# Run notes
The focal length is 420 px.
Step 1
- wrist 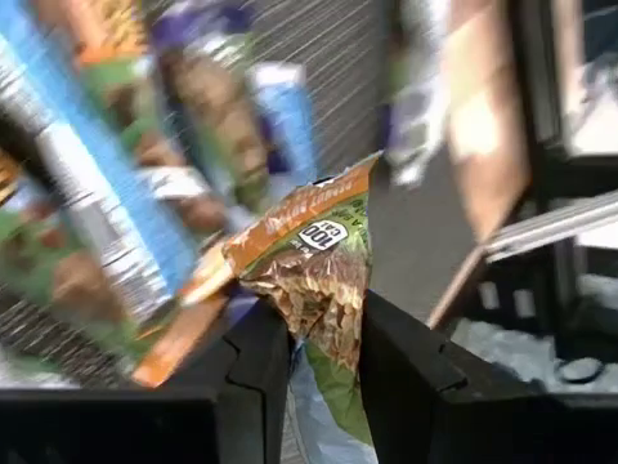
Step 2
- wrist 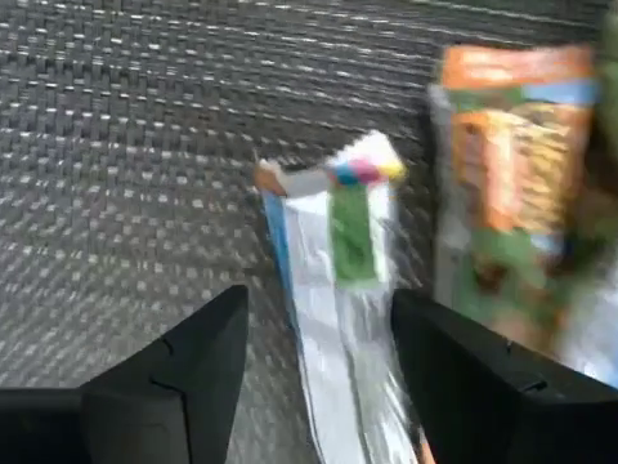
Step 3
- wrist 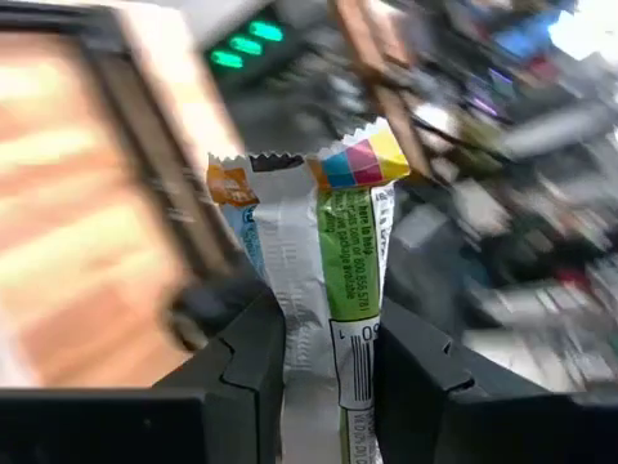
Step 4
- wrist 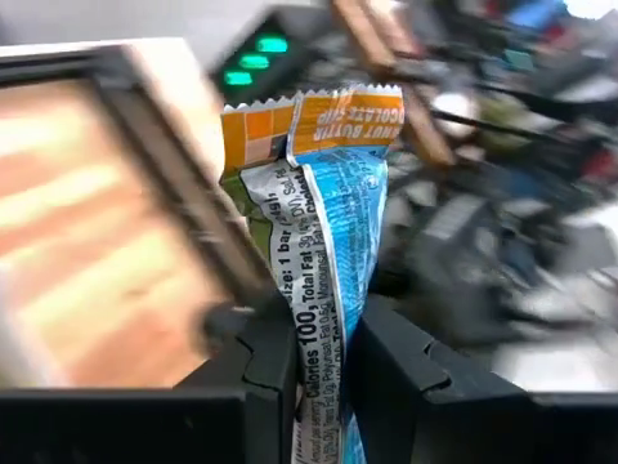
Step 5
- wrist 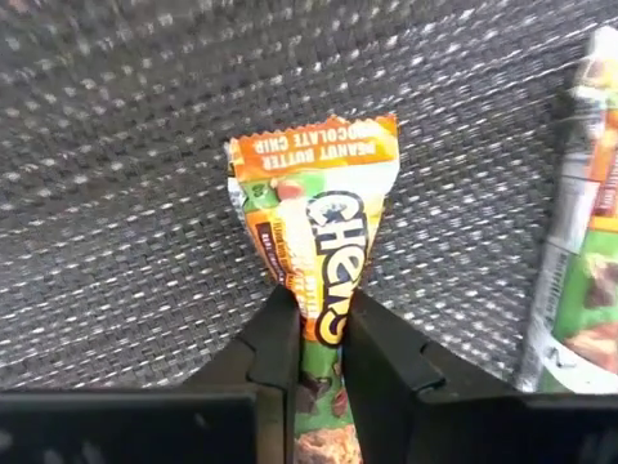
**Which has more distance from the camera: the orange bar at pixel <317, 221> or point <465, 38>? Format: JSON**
{"answer": "point <465, 38>"}

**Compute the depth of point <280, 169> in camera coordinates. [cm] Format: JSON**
{"answer_cm": 9.6}

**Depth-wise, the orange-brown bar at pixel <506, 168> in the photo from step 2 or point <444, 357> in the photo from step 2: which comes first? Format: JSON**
{"answer": "point <444, 357> in the photo from step 2"}

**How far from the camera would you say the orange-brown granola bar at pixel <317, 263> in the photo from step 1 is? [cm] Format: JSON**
{"answer_cm": 8.7}

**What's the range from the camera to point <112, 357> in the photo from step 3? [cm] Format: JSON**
{"answer_cm": 36.1}

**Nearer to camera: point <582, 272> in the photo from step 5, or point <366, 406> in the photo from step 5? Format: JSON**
{"answer": "point <366, 406> in the photo from step 5"}

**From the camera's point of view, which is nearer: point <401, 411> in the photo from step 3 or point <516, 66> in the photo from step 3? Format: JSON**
{"answer": "point <401, 411> in the photo from step 3"}

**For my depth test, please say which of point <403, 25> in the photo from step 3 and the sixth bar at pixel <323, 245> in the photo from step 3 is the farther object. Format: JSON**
{"answer": "point <403, 25> in the photo from step 3"}

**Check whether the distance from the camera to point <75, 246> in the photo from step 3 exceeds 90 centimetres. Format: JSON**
{"answer": false}

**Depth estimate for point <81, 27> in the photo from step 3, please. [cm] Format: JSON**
{"answer_cm": 42.1}

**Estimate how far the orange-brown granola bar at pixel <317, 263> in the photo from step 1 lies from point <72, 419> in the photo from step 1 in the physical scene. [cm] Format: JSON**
{"answer_cm": 5.9}

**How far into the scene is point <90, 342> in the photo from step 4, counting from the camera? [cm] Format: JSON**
{"answer_cm": 34.0}

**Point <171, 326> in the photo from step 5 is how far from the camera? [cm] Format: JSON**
{"answer_cm": 12.7}

